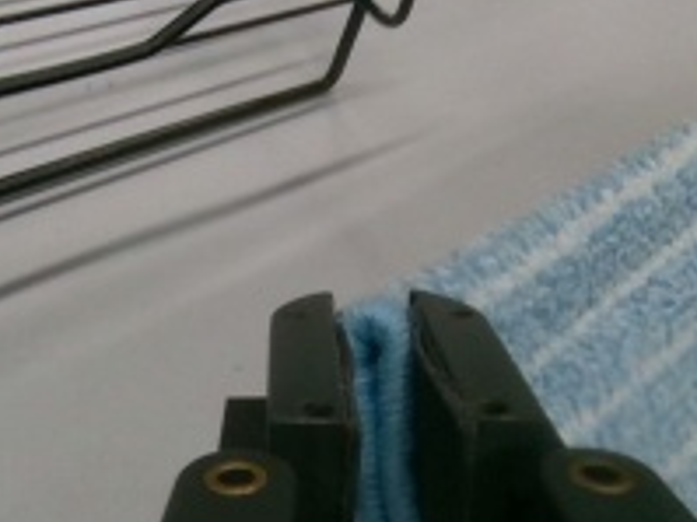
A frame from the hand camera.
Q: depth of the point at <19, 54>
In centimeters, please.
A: 20.1
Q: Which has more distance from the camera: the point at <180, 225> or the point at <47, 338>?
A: point at <180, 225>
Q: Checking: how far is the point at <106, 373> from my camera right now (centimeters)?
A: 15.1
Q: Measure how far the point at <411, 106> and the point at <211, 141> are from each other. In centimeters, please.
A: 6.5
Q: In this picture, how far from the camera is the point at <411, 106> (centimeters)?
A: 23.4
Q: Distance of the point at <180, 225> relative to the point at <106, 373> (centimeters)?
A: 4.4
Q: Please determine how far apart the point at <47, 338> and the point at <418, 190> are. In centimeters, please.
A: 10.6
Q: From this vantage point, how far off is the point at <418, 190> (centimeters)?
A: 21.1
